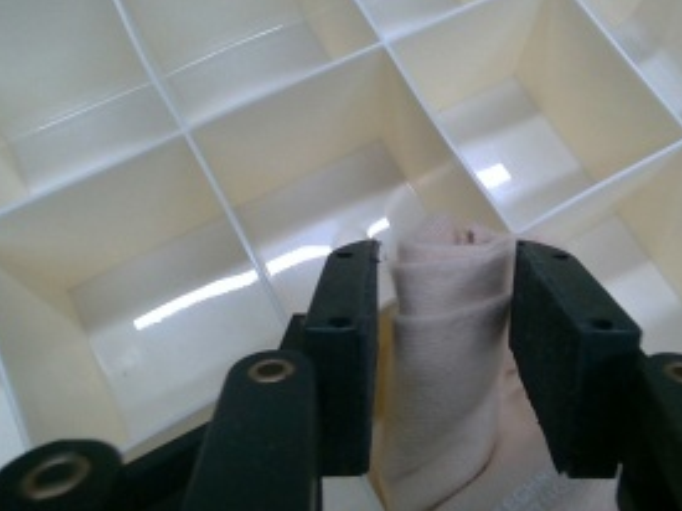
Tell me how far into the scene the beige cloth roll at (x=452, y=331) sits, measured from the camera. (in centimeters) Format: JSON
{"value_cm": 10.0}
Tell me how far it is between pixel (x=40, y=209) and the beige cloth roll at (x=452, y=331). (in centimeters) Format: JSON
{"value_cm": 10.7}
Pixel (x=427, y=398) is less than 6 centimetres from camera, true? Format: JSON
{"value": false}
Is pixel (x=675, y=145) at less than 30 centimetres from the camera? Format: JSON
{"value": true}
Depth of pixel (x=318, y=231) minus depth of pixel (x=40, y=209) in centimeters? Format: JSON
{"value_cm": 3.7}
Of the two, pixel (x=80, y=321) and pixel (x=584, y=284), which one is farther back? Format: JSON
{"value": "pixel (x=80, y=321)"}
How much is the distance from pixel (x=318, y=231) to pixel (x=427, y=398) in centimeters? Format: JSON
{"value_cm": 9.0}
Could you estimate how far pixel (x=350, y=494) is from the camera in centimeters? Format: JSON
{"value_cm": 15.2}
